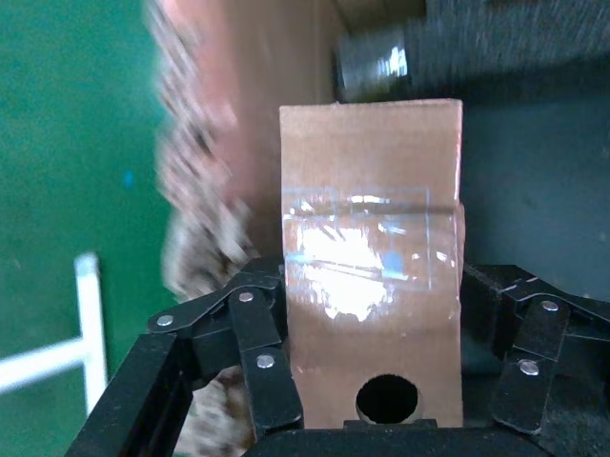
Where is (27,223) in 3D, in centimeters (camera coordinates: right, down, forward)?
(-22.1, -0.4, 34.9)

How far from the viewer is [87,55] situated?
1.195 ft

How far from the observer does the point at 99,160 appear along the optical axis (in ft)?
1.210

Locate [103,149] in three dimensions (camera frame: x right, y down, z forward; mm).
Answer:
(-171, -68, 369)

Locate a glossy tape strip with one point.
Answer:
[362, 251]

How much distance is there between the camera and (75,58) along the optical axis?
365mm

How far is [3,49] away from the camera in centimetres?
35.8

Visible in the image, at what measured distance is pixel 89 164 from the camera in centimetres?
36.7

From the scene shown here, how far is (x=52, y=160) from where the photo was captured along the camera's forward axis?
361 millimetres

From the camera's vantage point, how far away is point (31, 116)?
1.183 ft

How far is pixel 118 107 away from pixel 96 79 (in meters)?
0.029

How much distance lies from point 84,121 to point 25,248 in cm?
11.5

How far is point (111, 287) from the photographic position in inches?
14.41

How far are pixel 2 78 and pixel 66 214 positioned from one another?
0.394 feet
